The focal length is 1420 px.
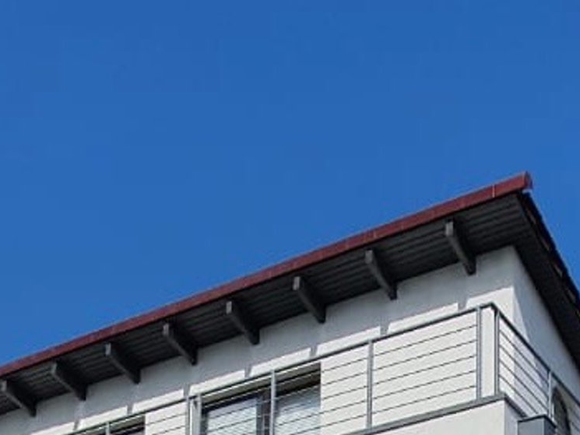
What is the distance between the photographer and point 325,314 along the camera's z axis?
16.2m

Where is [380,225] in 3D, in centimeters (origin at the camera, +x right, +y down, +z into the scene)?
(96, 8, 1517)

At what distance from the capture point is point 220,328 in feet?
55.4

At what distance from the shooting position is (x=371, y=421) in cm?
1350

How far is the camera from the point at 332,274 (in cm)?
1583

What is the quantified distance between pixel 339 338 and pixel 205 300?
5.50 ft

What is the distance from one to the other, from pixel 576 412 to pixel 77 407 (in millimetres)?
6368

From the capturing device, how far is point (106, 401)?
59.0 feet

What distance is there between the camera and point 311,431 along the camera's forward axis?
15.5 metres

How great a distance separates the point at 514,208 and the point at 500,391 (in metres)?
2.76

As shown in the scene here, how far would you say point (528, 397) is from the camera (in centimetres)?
1365

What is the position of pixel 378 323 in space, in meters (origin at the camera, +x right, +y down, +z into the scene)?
(0.97, 1.16, 15.65)

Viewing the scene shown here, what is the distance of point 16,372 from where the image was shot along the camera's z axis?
1842 centimetres

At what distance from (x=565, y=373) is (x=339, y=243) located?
10.3 ft

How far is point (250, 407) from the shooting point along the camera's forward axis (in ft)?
53.4

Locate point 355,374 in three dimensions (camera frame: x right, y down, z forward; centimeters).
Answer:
(69, 166, 1503)

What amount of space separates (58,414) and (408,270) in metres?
5.58
